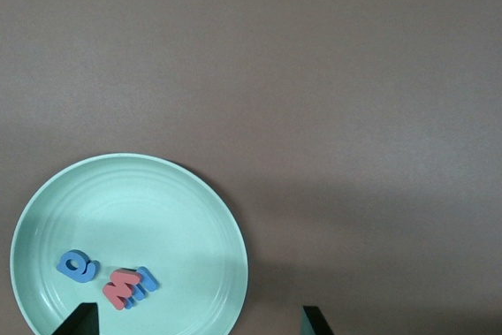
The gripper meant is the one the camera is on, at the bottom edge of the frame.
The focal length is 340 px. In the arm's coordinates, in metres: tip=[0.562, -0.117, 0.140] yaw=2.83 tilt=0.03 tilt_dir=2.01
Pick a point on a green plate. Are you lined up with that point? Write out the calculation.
Green plate: at (202, 233)
Where the gripper would land: (207, 246)
Error right in the image ≈ -0.004 m
Error up in the image ≈ 0.011 m
Image right, in the arm's axes = (cos(yaw), sin(yaw)) = (cos(2.83), sin(2.83)) = (-0.952, 0.307)
Image up, in the arm's axes = (-sin(yaw), cos(yaw)) = (-0.307, -0.952)
Move = error right · image right + error up · image up = -0.004 · (-0.952, 0.307) + 0.011 · (-0.307, -0.952) = (0.000, -0.012) m
New position = tip + move = (0.562, -0.117) + (0.000, -0.012) = (0.562, -0.129) m
Length of the move = √(0.000² + (-0.012)²) = 0.012 m
Lined up (within 0.02 m)? 0.012 < 0.02, so yes
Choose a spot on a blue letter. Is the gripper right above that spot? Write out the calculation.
Blue letter: at (145, 282)
Where the gripper would land: (207, 246)
Error right in the image ≈ -0.055 m
Error up in the image ≈ -0.030 m
Image right, in the arm's axes = (cos(yaw), sin(yaw)) = (cos(2.83), sin(2.83)) = (-0.952, 0.307)
Image up, in the arm's axes = (-sin(yaw), cos(yaw)) = (-0.307, -0.952)
Move = error right · image right + error up · image up = -0.055 · (-0.952, 0.307) + (-0.030) · (-0.307, -0.952) = (0.062, 0.012) m
New position = tip + move = (0.562, -0.117) + (0.062, 0.012) = (0.624, -0.105) m
Length of the move = √(0.062² + 0.012²) = 0.063 m
Lined up (within 0.02 m)? 0.063 ≥ 0.02, so no
